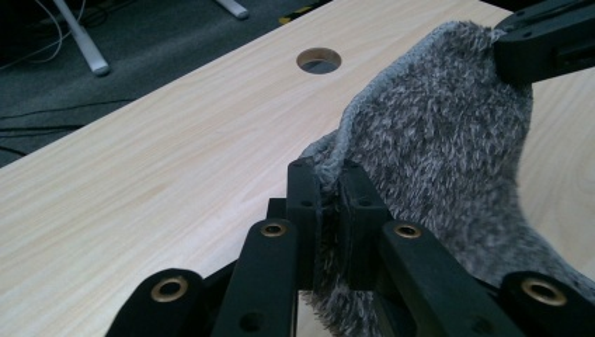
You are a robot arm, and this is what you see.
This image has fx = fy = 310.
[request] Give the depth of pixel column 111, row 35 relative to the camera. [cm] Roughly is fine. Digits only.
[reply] 159
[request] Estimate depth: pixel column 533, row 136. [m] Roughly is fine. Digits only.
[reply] 0.27
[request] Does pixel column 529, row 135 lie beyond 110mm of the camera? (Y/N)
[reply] Y
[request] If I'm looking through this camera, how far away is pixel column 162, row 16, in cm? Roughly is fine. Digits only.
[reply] 171
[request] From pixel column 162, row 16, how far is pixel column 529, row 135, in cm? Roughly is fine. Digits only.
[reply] 193
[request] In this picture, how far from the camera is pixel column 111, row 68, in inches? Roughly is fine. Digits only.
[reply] 56
